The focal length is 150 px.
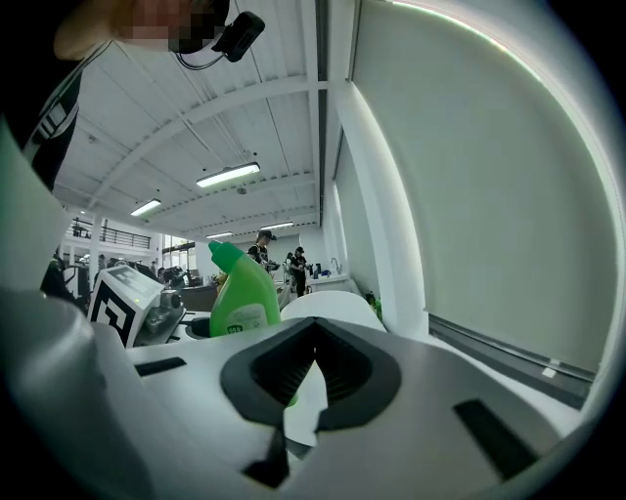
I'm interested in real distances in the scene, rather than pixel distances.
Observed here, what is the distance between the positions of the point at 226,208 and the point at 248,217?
0.757 meters

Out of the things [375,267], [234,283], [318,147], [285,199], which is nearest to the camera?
[234,283]

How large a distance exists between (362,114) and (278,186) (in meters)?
2.380

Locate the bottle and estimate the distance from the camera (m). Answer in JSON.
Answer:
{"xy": [243, 292], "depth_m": 0.148}

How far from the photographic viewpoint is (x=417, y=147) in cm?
52.8

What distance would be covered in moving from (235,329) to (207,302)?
3.632 meters

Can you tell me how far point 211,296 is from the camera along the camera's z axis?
280.7cm

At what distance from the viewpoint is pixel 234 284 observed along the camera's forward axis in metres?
0.147

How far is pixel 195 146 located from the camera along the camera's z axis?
1594mm

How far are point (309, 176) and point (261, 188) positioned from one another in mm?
1047

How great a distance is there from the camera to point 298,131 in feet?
6.028

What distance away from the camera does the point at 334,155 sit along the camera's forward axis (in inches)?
79.02

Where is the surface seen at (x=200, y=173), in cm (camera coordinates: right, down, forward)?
(-211.9, -136.2, 216.2)

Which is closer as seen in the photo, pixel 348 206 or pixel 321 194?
pixel 348 206

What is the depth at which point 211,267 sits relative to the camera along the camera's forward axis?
12.121ft

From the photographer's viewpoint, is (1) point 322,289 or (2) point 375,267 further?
(1) point 322,289

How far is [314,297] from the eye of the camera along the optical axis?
1.359m

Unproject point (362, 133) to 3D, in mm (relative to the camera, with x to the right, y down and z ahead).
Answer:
(313, -747, 805)
